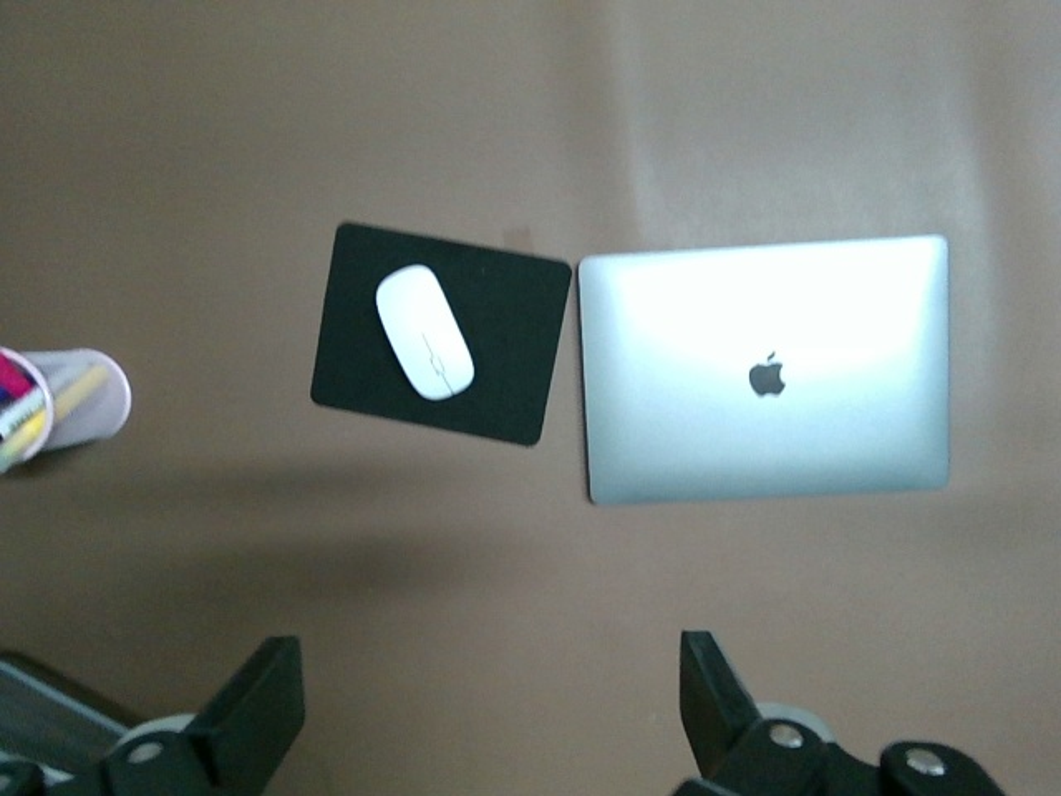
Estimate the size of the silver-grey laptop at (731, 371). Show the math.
Actual span ≈ 30.3 cm
Opposite edges: (583, 379), (946, 361)
Span in the image = √((946 - 583)² + (379 - 361)²) = 363 px
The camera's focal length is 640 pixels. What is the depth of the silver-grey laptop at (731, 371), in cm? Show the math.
Distance from the camera = focal length × actual span / span in the image = 640 × 30.3 / 363 = 53.4 cm
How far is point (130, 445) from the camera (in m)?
0.58
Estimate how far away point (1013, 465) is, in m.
0.54
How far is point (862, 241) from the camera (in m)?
0.53
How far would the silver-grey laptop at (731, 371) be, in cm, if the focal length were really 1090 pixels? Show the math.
Distance from the camera = focal length × actual span / span in the image = 1090 × 30.3 / 363 = 91.0 cm
